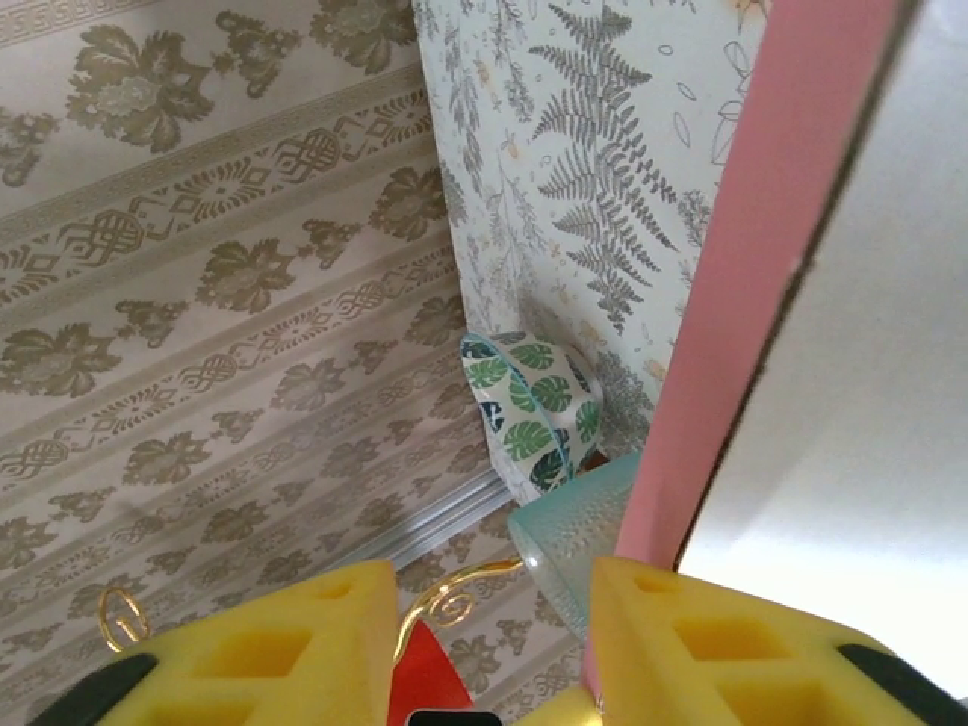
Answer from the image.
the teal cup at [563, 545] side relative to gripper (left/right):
Right.
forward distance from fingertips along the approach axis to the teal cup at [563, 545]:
6 inches.
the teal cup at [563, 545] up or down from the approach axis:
Down.
